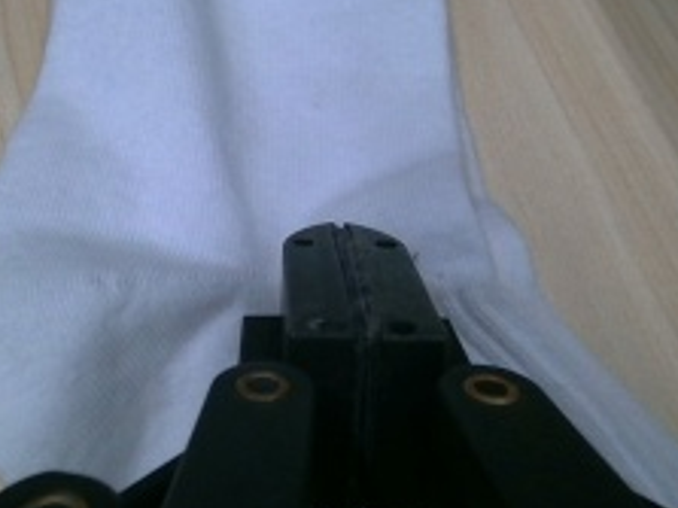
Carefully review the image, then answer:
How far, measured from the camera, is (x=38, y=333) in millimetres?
83

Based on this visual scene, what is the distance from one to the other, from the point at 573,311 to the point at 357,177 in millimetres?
48

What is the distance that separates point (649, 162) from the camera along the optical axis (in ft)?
0.449

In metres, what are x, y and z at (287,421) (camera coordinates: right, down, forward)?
(-0.005, 0.016, 0.063)

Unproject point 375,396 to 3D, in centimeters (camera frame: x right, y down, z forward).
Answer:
(0.4, 1.5, 7.3)

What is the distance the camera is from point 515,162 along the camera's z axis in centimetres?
13.3

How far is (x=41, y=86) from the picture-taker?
0.099m

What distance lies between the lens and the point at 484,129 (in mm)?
135

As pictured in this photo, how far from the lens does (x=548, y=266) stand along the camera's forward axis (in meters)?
0.126

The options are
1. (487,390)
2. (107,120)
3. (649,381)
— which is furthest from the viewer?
(649,381)

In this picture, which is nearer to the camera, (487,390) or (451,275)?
(487,390)

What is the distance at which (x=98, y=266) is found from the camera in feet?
0.285

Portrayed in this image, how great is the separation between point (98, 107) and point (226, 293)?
3.5 centimetres

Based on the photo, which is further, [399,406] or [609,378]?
[609,378]

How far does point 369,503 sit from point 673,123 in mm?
107

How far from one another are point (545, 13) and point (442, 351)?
0.103 m

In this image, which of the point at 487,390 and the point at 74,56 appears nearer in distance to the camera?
the point at 487,390

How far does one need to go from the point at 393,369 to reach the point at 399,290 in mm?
12

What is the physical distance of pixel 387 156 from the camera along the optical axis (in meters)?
0.108

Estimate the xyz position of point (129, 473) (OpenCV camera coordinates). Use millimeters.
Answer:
(-27, 28, 83)

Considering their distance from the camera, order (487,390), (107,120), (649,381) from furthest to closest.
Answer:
(649,381)
(107,120)
(487,390)

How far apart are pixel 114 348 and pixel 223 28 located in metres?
0.060

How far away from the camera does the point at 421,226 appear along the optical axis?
102 mm
